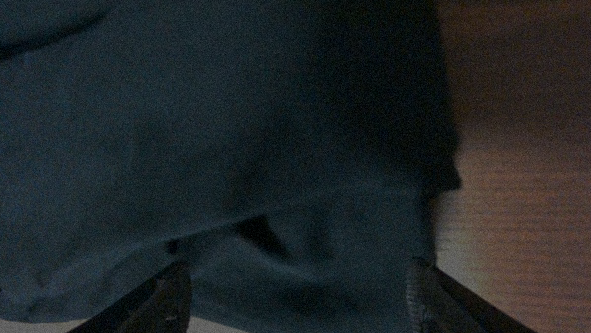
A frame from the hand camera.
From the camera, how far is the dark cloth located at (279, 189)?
6.0 inches.

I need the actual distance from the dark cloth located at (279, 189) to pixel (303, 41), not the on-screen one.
The distance is about 2.6 inches.

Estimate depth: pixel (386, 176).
The depth is 5.4 inches.

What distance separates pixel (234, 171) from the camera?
It's about 6.3 inches away.

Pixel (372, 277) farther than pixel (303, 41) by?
Around 1.0 inches deeper.

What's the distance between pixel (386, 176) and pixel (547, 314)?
That's roughly 3.8 inches.

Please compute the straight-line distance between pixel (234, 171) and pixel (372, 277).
That's roughly 3.4 inches.

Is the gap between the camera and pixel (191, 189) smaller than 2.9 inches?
No.

